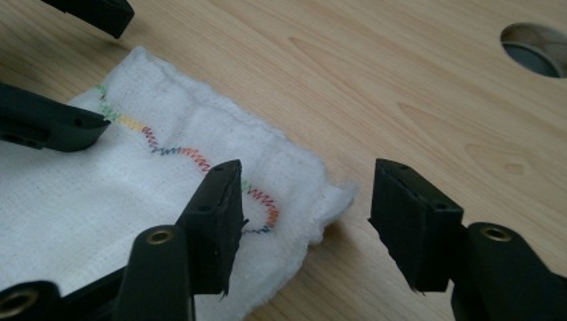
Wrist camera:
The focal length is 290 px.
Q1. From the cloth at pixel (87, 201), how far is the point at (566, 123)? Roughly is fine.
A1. 23 cm.

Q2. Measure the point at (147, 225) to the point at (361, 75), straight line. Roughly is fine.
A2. 13 cm.

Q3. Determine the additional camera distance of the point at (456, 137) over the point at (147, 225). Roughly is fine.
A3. 5 cm.

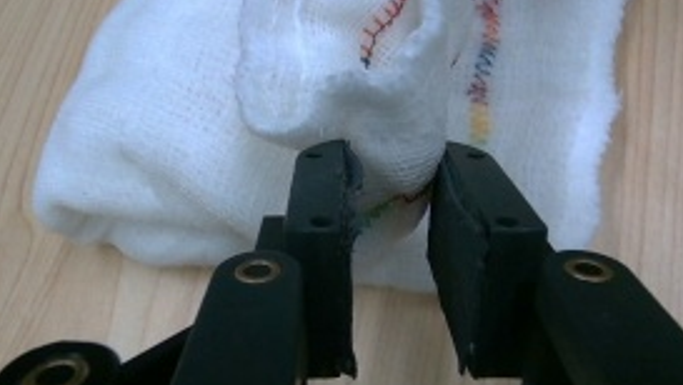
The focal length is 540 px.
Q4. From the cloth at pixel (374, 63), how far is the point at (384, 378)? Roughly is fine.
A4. 7 cm.

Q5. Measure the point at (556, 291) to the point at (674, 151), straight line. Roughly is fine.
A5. 9 cm.

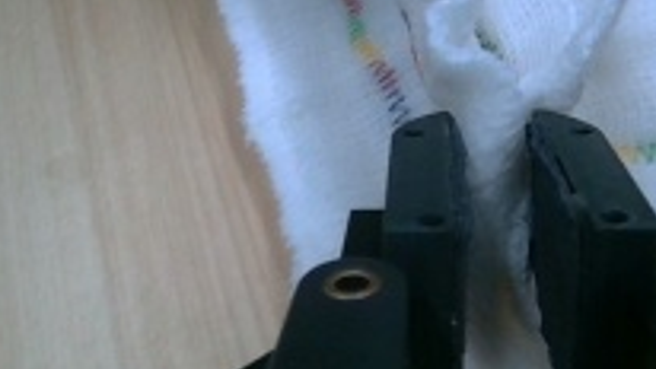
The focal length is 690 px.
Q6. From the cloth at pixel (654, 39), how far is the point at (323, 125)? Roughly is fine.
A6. 7 cm.

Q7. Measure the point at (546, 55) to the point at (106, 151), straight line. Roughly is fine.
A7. 11 cm.

